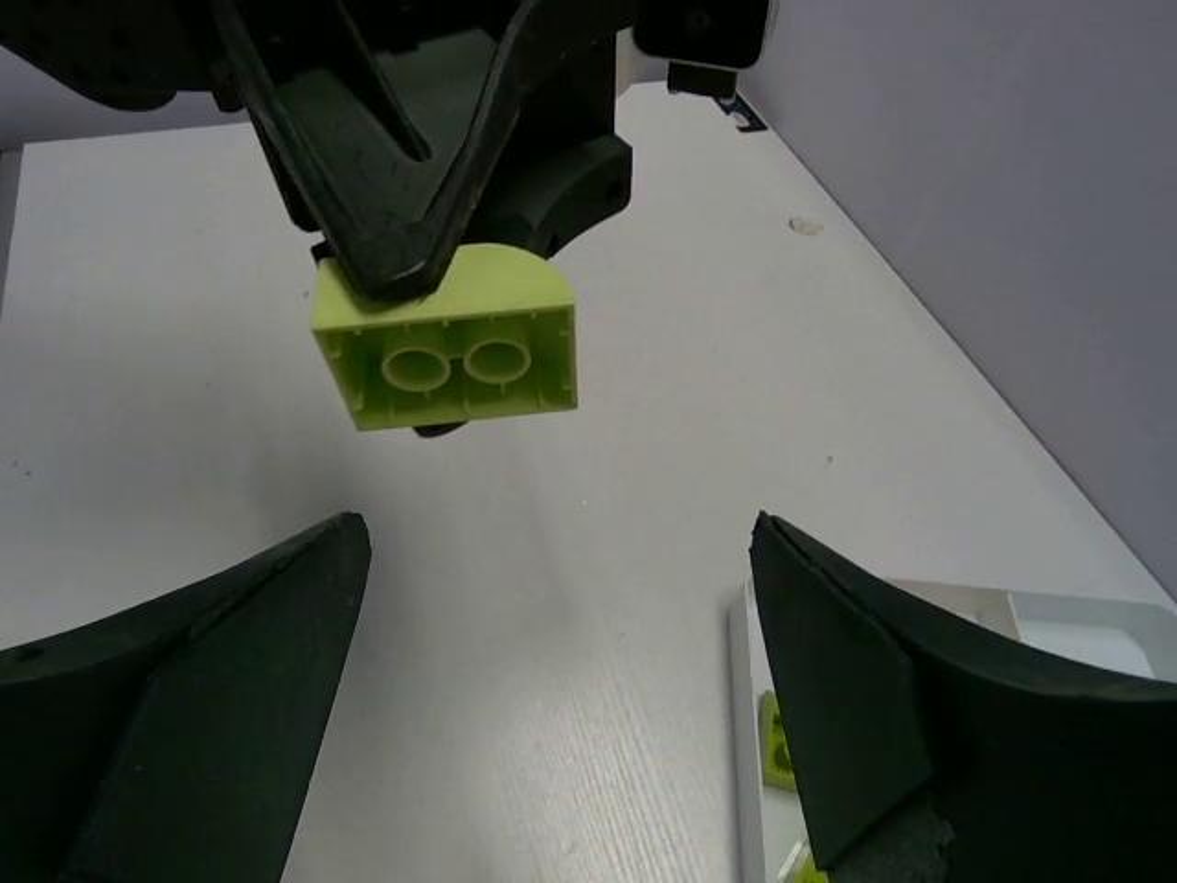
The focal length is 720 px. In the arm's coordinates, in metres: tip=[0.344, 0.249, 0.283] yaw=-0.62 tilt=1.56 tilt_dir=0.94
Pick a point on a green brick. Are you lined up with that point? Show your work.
Green brick: pixel (480, 350)
Going straight down, the gripper lands at: (512, 813)
Gap right in the picture ≈ -0.019 m
Gap up in the picture ≈ 0.025 m
Picture right, in the arm's axes = (cos(yaw), sin(yaw)) = (cos(-0.62), sin(-0.62)) = (0.814, -0.581)
Picture up, in the arm's axes = (-sin(yaw), cos(yaw)) = (0.581, 0.814)
Move = gap right × picture right + gap up × picture up = -0.019 × (0.814, -0.581) + 0.025 × (0.581, 0.814) = (-0.001, 0.031) m
New position = tip + move = (0.344, 0.249) + (-0.001, 0.031) = (0.343, 0.280) m
Length of the move = √((-0.001)² + 0.031²) = 0.031 m
Lined up (within 0.02 m)? 0.031 ≥ 0.02, so no
